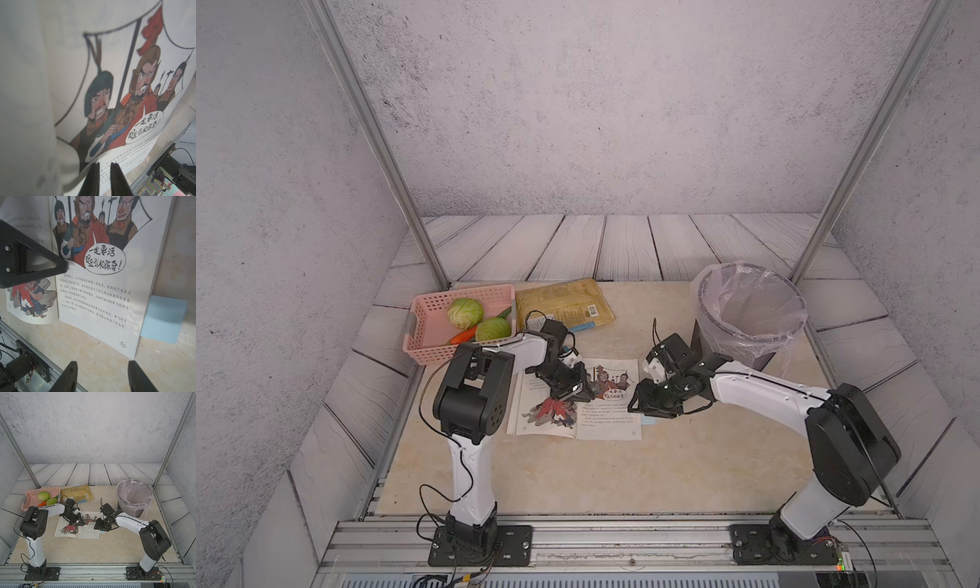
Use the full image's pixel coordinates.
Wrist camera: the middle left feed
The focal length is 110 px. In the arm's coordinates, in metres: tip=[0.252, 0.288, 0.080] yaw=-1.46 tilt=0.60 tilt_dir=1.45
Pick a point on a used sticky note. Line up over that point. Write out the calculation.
Used sticky note: at (164, 318)
Where the gripper would land: (130, 324)
Gap right in the picture ≈ 0.036 m
Gap up in the picture ≈ 0.020 m
Picture right, in the arm's axes = (cos(yaw), sin(yaw)) = (cos(-1.46), sin(-1.46)) = (0.111, -0.994)
Picture up, in the arm's axes = (-sin(yaw), cos(yaw)) = (0.994, 0.111)
Move = gap right × picture right + gap up × picture up = 0.036 × (0.111, -0.994) + 0.020 × (0.994, 0.111) = (0.024, -0.034) m
Goal = tip + move = (0.252, 0.288) + (0.024, -0.034) = (0.276, 0.254) m
Distance to move = √(0.024² + (-0.034)²) = 0.042 m
Lined up to begin with (within 0.02 m)? 0.042 ≥ 0.02, so no
